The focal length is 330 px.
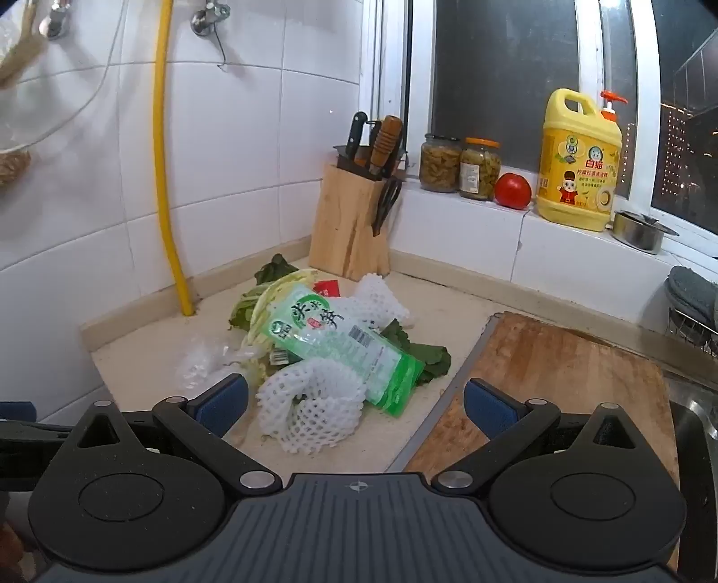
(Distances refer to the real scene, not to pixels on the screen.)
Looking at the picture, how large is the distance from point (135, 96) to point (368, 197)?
42.0 cm

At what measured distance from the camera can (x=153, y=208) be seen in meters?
0.436

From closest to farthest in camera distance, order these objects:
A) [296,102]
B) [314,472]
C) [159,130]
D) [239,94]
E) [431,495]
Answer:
[431,495] → [314,472] → [159,130] → [239,94] → [296,102]

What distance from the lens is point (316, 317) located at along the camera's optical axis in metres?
0.345

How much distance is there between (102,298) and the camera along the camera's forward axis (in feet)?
1.315

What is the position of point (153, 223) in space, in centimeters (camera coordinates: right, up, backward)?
(-32.2, 12.7, -44.4)

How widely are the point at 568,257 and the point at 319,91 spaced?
1.965 ft

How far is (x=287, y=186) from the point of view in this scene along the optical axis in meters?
0.654

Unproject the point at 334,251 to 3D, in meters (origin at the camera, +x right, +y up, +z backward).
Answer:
(-0.049, 0.101, -0.640)

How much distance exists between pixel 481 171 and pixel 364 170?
0.701ft

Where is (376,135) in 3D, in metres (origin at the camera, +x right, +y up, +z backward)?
(0.029, 0.289, -0.525)

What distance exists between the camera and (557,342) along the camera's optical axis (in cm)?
42.5

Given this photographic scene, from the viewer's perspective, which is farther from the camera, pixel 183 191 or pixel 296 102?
pixel 296 102

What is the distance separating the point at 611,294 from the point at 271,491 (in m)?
0.608

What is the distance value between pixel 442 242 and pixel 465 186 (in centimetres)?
11.8

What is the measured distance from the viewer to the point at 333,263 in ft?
2.134

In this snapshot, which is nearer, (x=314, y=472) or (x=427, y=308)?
(x=314, y=472)

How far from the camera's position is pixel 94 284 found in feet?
1.264

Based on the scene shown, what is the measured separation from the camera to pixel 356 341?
1.141 ft

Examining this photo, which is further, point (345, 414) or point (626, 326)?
point (626, 326)

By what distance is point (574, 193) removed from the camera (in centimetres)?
43.8

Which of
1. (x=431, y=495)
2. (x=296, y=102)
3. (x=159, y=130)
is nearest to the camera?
(x=431, y=495)

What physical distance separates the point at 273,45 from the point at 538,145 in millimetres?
557
